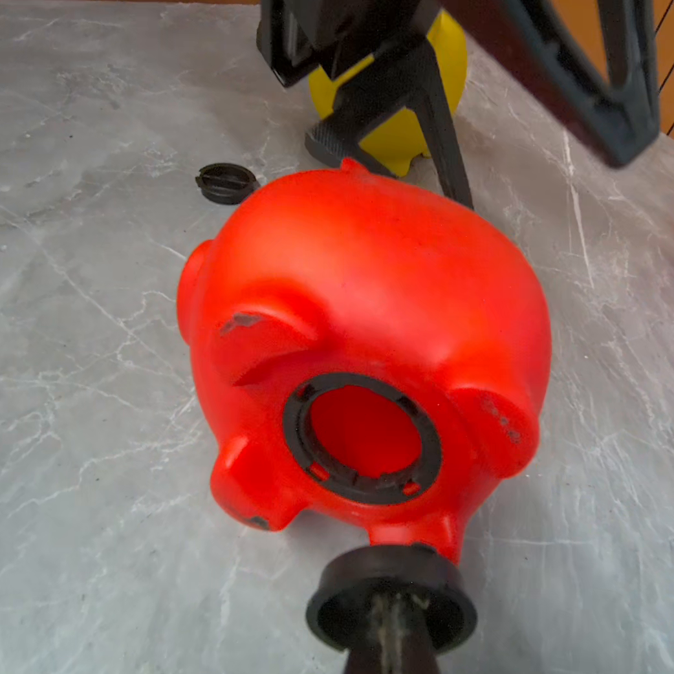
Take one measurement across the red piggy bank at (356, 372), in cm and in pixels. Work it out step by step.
Actual size ~ 8.5 cm
Endpoints: (332, 516), (390, 179)
Size in pixels = sqrt((390 - 332)**2 + (516 - 179)**2) = 342 px
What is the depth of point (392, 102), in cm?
18.5
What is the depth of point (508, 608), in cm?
15.7
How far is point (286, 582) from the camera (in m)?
0.149
